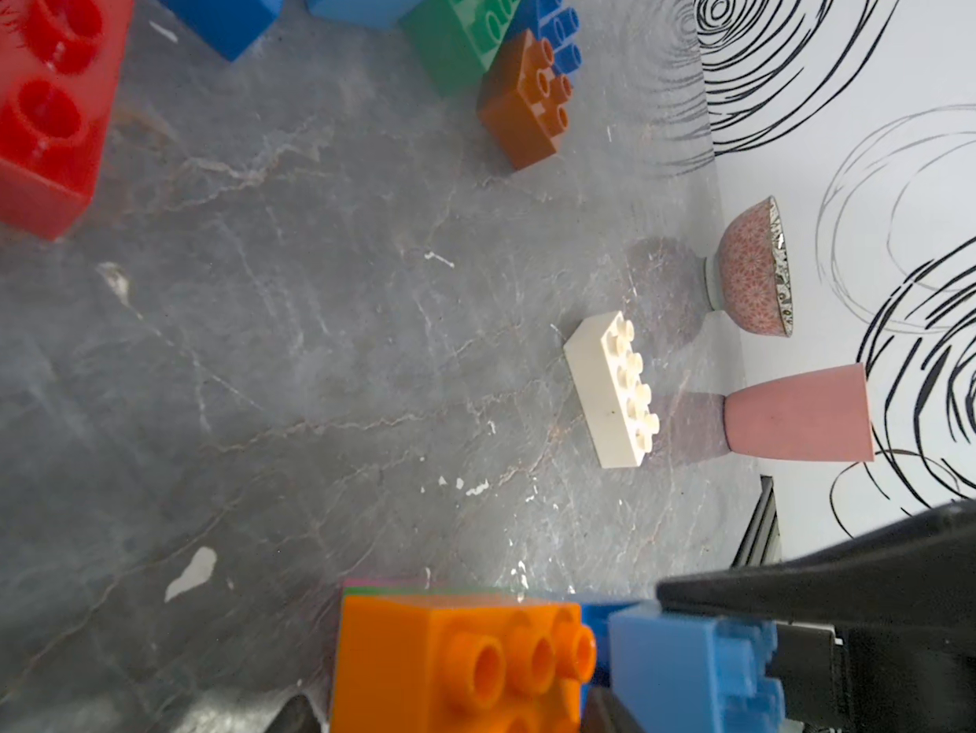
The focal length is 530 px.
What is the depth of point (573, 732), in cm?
9.5
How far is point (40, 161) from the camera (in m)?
0.075
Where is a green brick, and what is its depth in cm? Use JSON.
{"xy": [473, 6], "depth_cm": 17.3}
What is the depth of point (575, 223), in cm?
26.9
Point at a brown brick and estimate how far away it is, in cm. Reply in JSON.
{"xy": [524, 94], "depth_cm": 19.7}
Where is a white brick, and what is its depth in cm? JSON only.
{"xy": [616, 390], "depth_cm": 23.9}
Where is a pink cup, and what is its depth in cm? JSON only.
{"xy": [801, 414], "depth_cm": 44.7}
